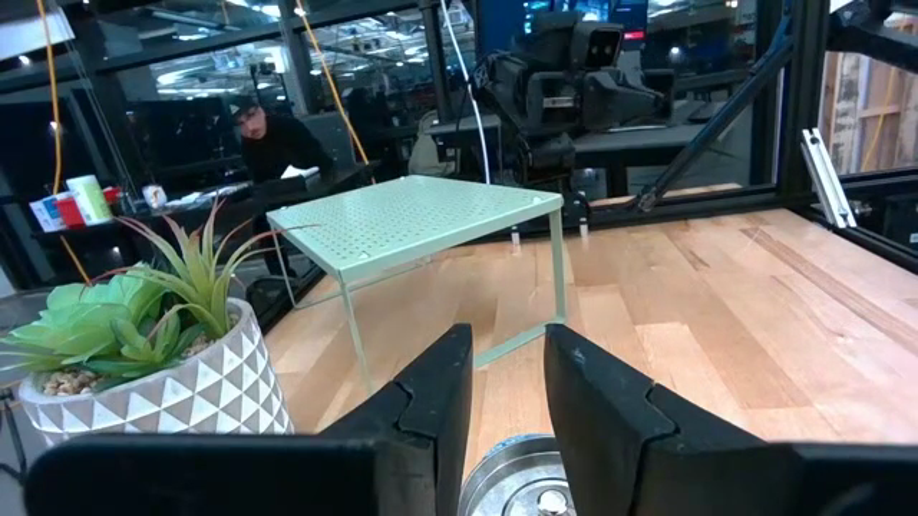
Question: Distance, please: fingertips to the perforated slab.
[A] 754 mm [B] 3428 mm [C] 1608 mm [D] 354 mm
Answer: [D]

